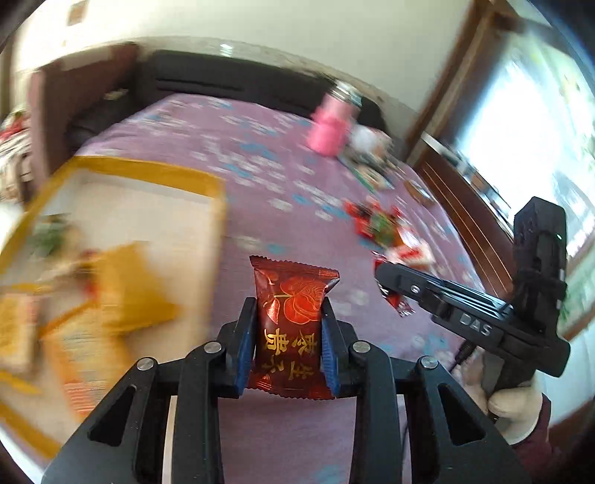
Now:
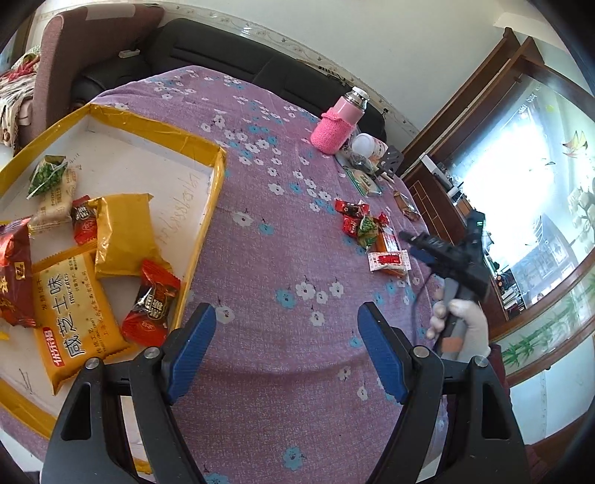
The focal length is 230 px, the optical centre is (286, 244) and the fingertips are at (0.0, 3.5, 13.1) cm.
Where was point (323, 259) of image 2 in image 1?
[340, 268]
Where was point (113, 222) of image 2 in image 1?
[117, 276]
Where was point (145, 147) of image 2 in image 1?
[141, 188]
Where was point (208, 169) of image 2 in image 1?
[206, 199]
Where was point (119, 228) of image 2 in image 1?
[123, 281]
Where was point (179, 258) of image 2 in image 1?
[189, 298]
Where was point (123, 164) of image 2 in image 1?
[122, 210]
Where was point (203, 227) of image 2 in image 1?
[209, 261]
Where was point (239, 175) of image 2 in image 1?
[239, 199]
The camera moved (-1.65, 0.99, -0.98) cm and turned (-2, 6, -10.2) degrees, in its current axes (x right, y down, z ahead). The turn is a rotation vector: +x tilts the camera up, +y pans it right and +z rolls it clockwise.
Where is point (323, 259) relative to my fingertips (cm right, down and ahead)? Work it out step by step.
In image 1: (340, 268)
Lens distortion: small
Corrected for the turn = (340, 268) rotated by (2, -6, 10.2) degrees = (311, 266)
Disparity in x = 311 - 323 = -12 px
Pixels from centre = 311 - 286 = 25 px
Depth = (focal length × move right - pixels from centre × move ahead) / disparity = (230 × (-1.65) - 25 × (-0.98)) / (-12) = (-379.5 - (-24.5)) / (-12) = -355 / (-12) = 29.6 cm
Right of the camera = (x - centre x) × depth / focal length = (323 - 286) × 29.6 / 230 = 4.8 cm
Down from the camera = (y - centre y) × depth / focal length = (259 - 244) × 29.6 / 230 = 1.9 cm
From the fingertips = (right, down, depth) - fingertips = (4.8, 1.9, 29.6) - (0.0, 3.5, 13.1) = (4.8, -1.6, 16.5) cm
Between the fingers? no
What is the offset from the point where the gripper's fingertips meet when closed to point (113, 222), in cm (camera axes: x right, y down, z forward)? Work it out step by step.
In image 1: (117, 276)
Lens distortion: too large to triangulate
Estimated depth ≈ 13.4 cm
Right of the camera ≈ -12.8 cm
Down from the camera ≈ -1.6 cm
From the fingertips = (right, down, depth) - fingertips = (-12.8, -1.6, 13.4) - (0.0, 3.5, 13.1) = (-12.8, -5.1, 0.3) cm
Between the fingers? no
